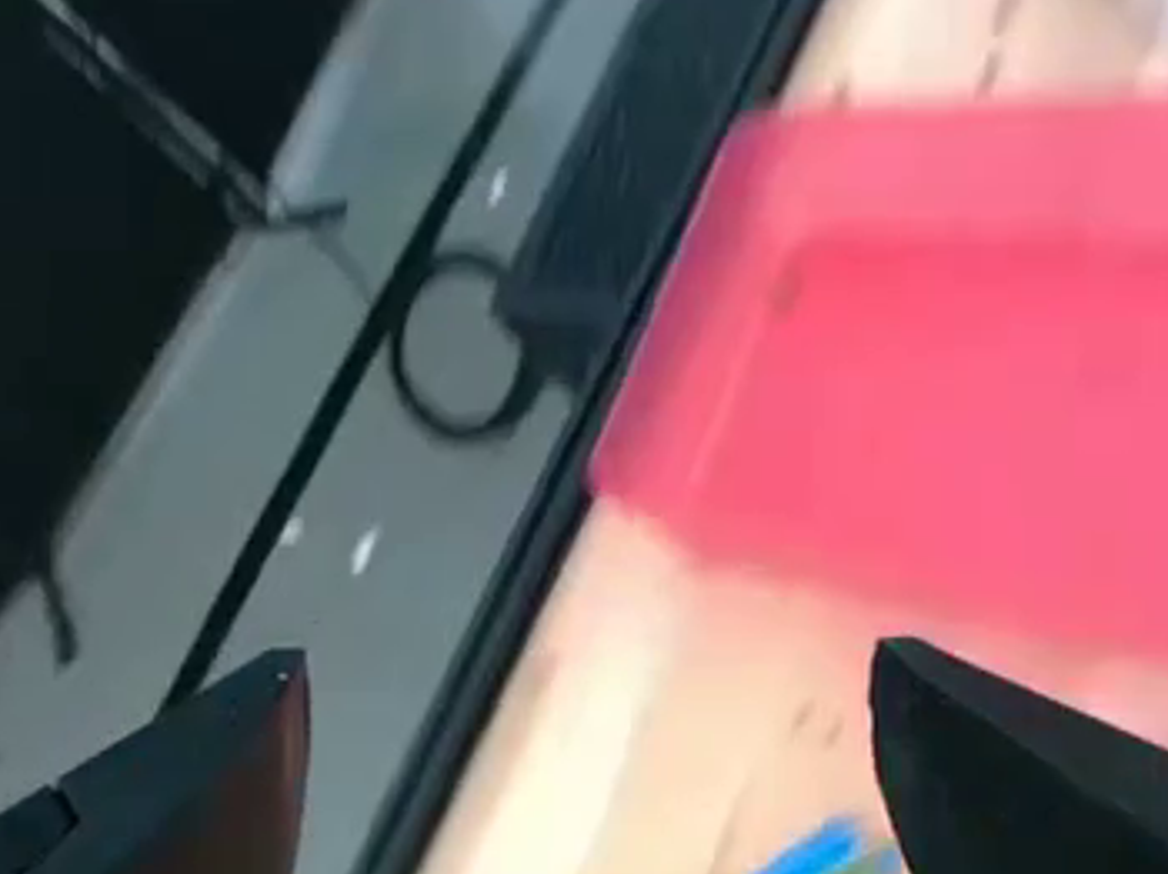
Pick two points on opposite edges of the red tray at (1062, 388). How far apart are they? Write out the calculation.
True span ≈ 18.6 cm
Edges: (1014, 625), (1099, 105)
Span in the image = sqrt((1099 - 1014)^2 + (625 - 105)^2) = 527 px
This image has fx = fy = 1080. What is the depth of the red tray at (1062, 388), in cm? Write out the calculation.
Distance = focal length * true span / span in the image = 1080 * 18.6 / 527 = 38.1 cm
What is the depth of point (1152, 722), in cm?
33.8
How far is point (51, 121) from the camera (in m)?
1.99
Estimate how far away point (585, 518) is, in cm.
48.6
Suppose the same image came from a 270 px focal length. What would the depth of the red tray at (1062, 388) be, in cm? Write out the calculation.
Distance = focal length * true span / span in the image = 270 * 18.6 / 527 = 9.5 cm
